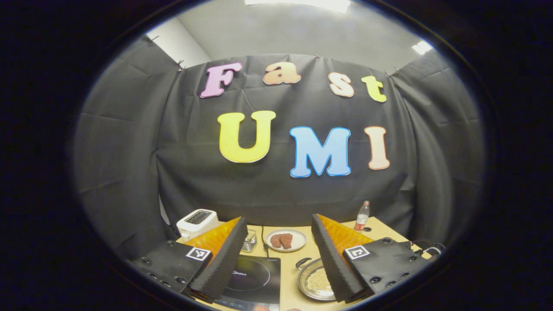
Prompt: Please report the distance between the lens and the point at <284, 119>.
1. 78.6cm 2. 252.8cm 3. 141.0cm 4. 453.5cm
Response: 1. 78.6cm

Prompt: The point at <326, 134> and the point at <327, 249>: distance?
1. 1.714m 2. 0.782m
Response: 2. 0.782m

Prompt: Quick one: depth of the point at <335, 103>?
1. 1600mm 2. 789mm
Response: 2. 789mm

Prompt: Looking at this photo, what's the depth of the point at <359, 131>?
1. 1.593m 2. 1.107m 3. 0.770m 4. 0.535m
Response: 3. 0.770m

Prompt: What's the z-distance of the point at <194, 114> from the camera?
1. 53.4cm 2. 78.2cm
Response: 2. 78.2cm

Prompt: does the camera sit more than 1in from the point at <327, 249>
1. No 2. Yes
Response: 2. Yes

